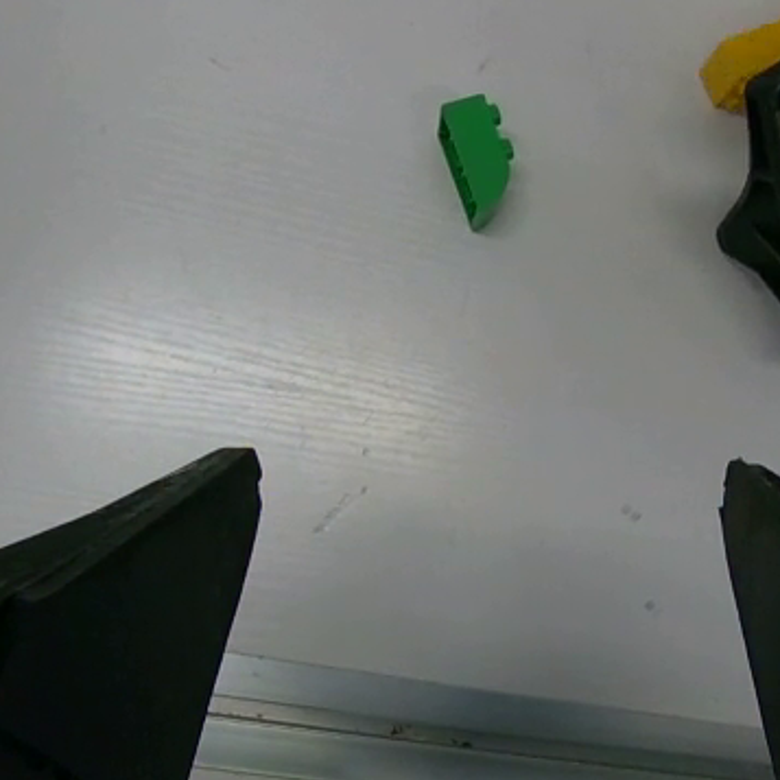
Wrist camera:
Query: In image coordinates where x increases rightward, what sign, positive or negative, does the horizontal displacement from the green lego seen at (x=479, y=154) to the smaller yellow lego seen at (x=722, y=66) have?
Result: positive
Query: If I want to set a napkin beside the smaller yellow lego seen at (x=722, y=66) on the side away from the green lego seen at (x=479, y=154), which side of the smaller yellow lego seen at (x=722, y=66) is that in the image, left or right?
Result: right
